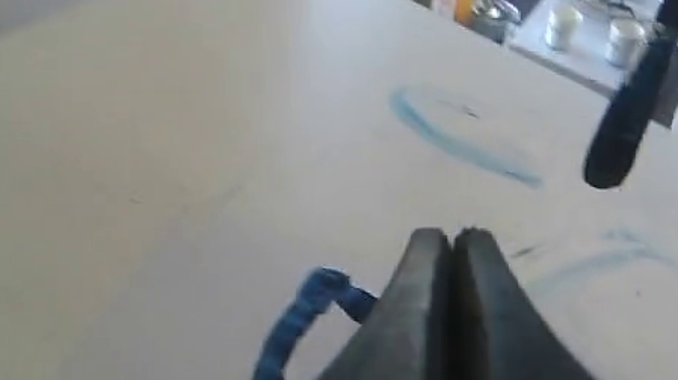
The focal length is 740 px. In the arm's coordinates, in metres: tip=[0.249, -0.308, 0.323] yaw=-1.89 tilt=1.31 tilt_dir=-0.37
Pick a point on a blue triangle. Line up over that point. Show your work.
Blue triangle: at (286, 347)
Going straight down, the gripper lands: below the image
Gap right in the image ≈ -0.039 m
Gap up in the image ≈ 0.200 m
Image right, in the arm's axes = (cos(yaw), sin(yaw)) = (cos(-1.89), sin(-1.89)) = (-0.314, -0.949)
Image up, in the arm's axes = (-sin(yaw), cos(yaw)) = (0.949, -0.314)
Move = gap right · image right + gap up · image up = -0.039 · (-0.314, -0.949) + 0.200 · (0.949, -0.314) = (0.202, -0.026) m
New position = tip + move = (0.249, -0.308) + (0.202, -0.026) = (0.451, -0.334) m
Length of the move = √(0.202² + (-0.026)²) = 0.204 m
Lined up already (within 0.02 m)? 0.204 ≥ 0.02, so no
